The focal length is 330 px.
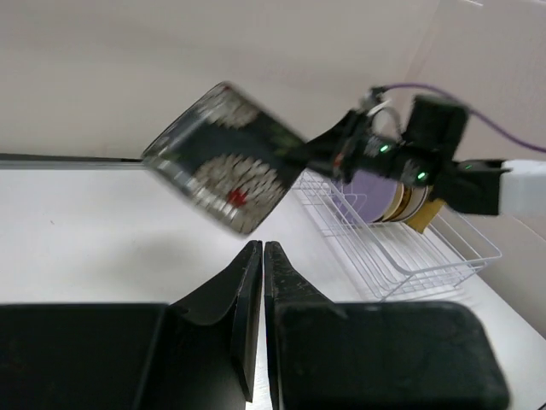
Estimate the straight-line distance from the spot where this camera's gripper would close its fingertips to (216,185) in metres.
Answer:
0.327

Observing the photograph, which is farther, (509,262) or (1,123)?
(509,262)

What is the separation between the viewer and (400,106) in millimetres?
1027

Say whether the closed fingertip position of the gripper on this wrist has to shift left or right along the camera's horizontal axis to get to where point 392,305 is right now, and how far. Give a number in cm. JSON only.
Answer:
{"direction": "right", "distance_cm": 1.8}

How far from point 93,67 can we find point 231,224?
16.62 inches

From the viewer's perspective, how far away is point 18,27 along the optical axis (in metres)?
0.532

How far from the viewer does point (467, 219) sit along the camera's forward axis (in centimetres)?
88.4

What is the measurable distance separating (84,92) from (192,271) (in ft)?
1.325

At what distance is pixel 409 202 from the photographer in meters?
0.785

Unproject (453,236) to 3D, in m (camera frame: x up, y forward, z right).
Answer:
(-0.072, 0.909, 0.488)

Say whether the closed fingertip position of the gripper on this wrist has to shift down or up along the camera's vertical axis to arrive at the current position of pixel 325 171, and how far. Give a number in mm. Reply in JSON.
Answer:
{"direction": "up", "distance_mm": 73}

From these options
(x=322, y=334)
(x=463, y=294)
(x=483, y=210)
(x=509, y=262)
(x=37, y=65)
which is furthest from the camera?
(x=509, y=262)

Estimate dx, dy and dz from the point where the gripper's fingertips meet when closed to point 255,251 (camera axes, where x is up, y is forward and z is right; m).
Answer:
(0.001, -0.024, -0.002)

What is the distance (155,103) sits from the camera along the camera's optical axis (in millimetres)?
705

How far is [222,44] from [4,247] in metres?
0.532

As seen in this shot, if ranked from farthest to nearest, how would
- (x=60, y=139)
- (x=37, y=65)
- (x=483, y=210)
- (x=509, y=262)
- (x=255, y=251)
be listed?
(x=509, y=262) > (x=60, y=139) > (x=37, y=65) > (x=483, y=210) > (x=255, y=251)

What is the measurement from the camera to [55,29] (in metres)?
0.553

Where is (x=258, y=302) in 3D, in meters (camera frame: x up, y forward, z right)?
(-0.022, 0.079, -0.004)

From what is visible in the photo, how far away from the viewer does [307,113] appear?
902mm

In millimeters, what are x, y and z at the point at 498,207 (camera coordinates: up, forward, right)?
(2, 393, 266)

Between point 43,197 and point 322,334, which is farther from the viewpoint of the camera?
point 43,197

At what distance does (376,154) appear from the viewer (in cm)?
45.8

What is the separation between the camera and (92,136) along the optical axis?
2.262 ft

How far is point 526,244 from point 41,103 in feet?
3.504

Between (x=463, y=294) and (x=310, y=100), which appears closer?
(x=463, y=294)

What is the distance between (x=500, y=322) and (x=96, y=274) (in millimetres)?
790

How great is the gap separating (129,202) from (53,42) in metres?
0.297
